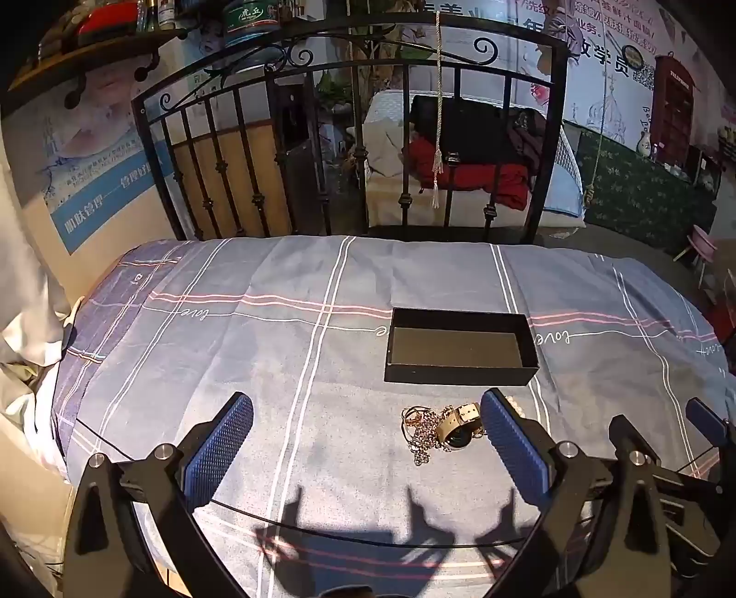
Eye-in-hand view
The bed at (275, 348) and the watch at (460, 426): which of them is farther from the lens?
bed
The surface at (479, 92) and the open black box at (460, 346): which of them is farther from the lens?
surface at (479, 92)
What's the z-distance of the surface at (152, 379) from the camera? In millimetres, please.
341
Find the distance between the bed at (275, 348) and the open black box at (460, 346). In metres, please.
0.266
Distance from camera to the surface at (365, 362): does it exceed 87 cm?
No.
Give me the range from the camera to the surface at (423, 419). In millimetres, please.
314
